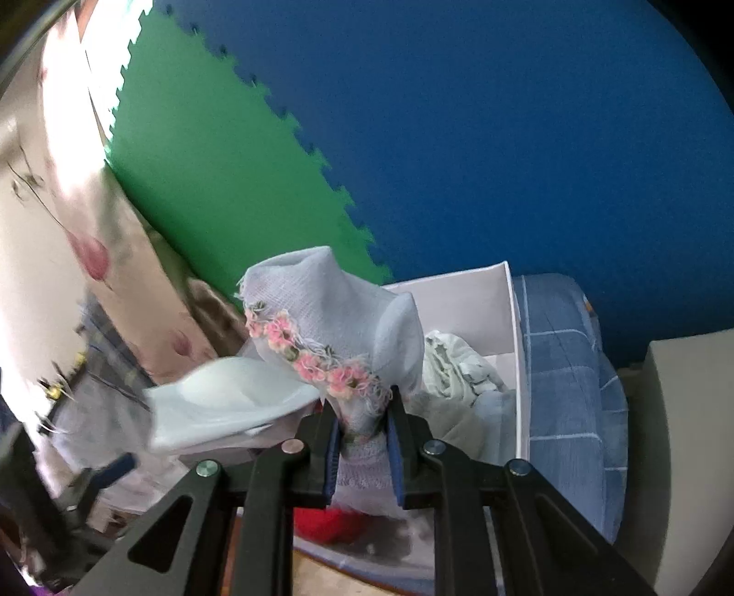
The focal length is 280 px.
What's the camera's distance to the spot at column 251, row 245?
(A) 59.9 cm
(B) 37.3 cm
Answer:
A
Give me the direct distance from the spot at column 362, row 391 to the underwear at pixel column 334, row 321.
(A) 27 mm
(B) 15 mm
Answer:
A
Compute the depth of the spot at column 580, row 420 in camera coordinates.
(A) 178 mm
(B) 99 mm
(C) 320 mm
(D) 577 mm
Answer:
A
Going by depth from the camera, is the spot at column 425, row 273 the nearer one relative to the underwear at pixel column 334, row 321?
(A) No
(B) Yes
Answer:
A
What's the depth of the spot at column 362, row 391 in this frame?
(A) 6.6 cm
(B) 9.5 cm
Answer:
B
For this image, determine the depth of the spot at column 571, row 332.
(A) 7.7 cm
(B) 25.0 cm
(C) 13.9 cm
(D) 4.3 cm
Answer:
B
